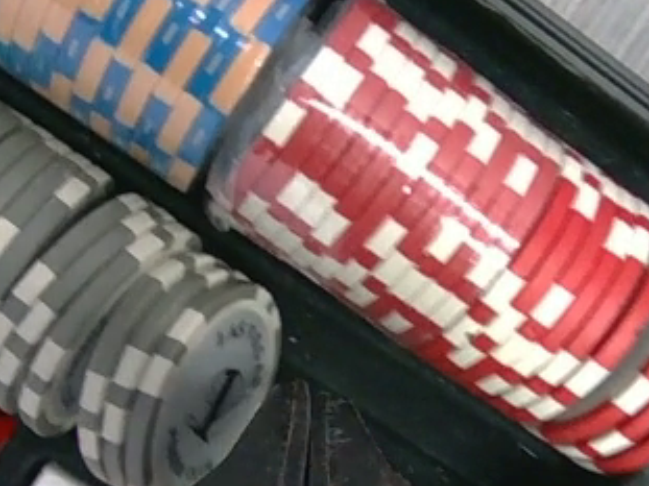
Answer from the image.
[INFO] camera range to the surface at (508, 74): 13.8 cm
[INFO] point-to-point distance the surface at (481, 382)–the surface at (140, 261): 5.3 cm
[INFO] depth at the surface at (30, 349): 12.3 cm
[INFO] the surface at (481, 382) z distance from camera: 13.4 cm
